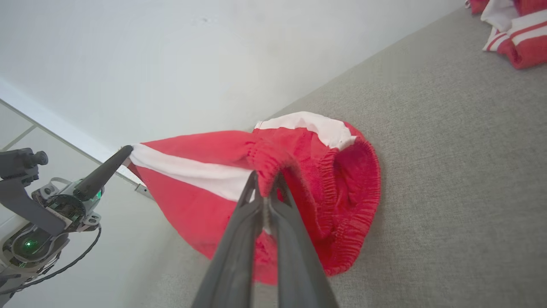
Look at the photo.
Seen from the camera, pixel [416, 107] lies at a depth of 226mm.
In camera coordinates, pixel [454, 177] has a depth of 156mm.
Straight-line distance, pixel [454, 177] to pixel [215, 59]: 600mm.
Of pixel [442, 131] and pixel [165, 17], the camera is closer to pixel [442, 131].
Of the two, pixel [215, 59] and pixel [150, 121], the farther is pixel [150, 121].
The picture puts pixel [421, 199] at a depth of 163mm.
